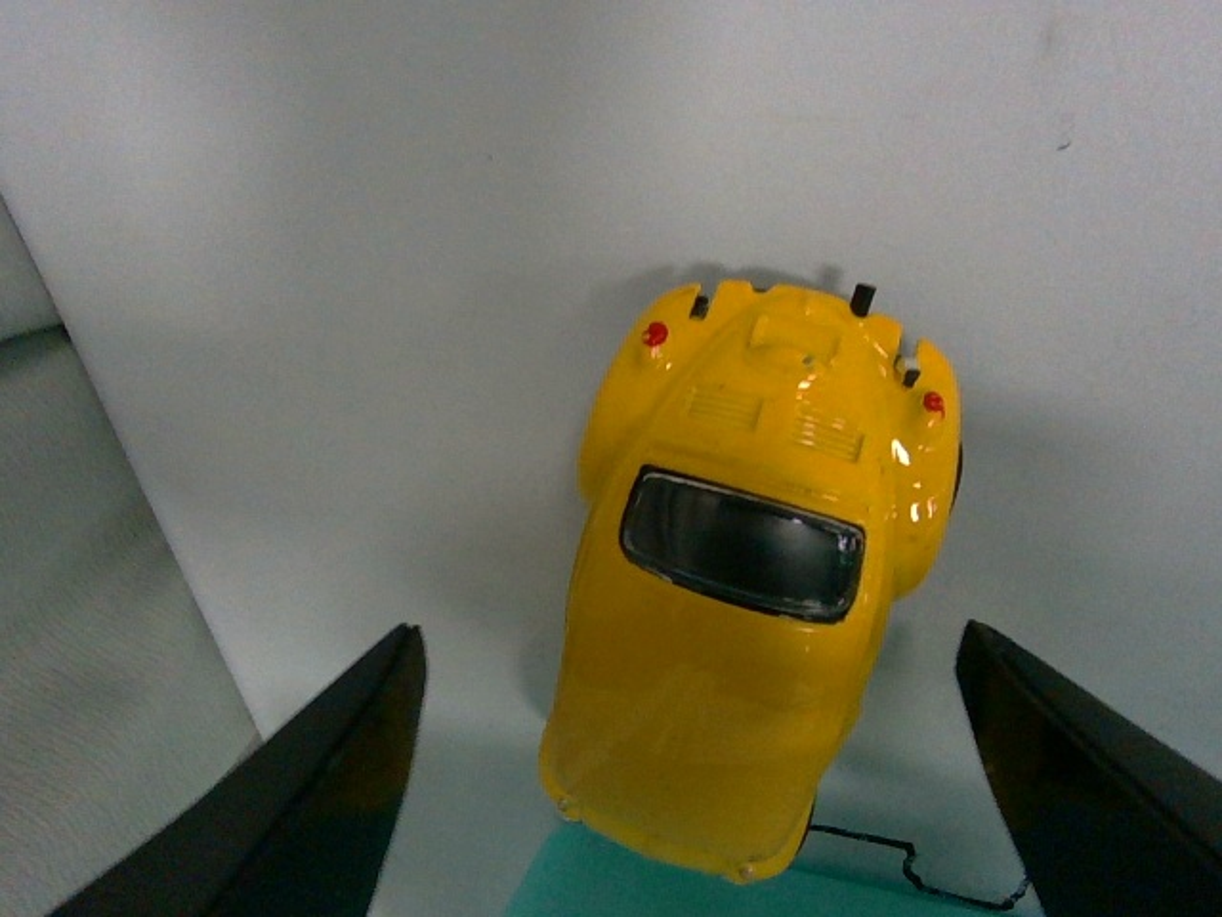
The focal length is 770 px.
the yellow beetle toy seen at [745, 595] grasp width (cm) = 3.7
